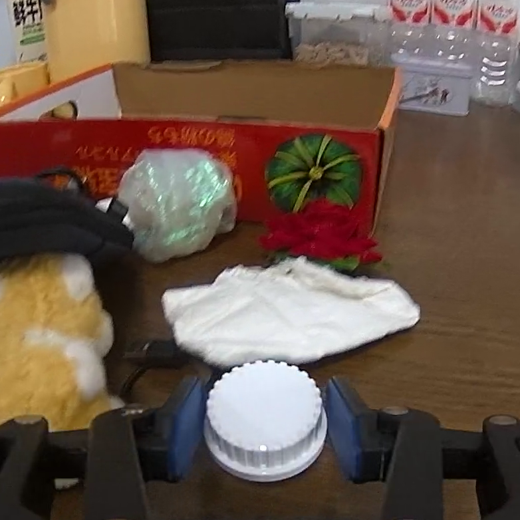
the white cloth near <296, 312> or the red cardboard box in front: white cloth
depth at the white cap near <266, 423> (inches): 5
